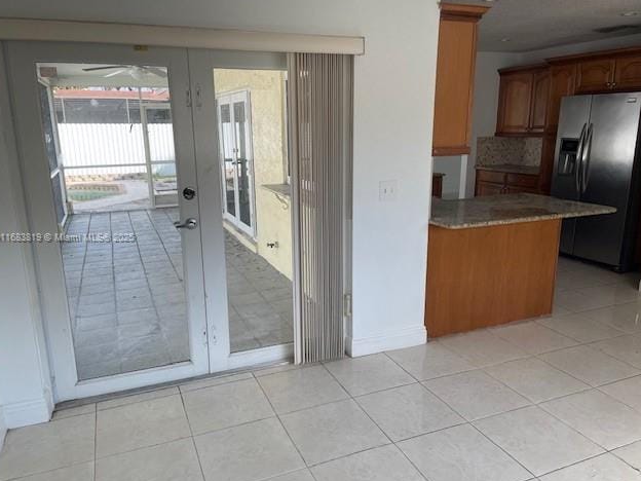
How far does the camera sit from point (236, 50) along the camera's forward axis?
2.63 metres

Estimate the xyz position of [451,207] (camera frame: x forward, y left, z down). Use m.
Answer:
(3.72, -1.01, -0.26)

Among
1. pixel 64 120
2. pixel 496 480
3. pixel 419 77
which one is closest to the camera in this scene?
pixel 496 480

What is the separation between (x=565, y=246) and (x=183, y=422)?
15.1ft

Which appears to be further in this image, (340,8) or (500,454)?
(340,8)

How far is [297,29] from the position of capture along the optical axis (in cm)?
265

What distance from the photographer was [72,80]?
244cm

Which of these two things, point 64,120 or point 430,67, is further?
point 430,67

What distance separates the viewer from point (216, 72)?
265cm

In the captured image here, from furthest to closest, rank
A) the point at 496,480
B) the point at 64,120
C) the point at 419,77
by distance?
the point at 419,77
the point at 64,120
the point at 496,480

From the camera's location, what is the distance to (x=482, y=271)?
3.57 m

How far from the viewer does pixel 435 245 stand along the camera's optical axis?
3.37 metres

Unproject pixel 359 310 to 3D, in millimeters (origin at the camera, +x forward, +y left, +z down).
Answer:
(3190, -255, 465)

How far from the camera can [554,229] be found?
3.76m

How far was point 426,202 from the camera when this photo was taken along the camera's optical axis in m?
3.21

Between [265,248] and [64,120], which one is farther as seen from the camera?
[265,248]

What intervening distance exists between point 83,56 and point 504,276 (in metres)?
3.11

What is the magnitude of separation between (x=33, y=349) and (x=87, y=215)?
742mm

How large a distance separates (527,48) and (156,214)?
5.44 metres

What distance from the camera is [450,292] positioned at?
350 centimetres

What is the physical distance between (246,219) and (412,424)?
1515 millimetres

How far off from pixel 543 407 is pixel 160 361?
7.25 feet

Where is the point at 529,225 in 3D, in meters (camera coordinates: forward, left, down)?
(3.64, -1.58, -0.11)
